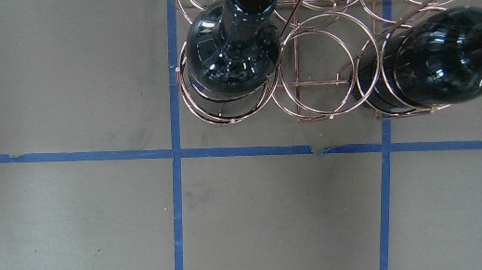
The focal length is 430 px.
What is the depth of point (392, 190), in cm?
49.0
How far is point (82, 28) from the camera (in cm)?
47.4
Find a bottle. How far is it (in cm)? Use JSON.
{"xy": [233, 43], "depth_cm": 28.4}
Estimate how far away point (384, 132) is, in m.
0.483
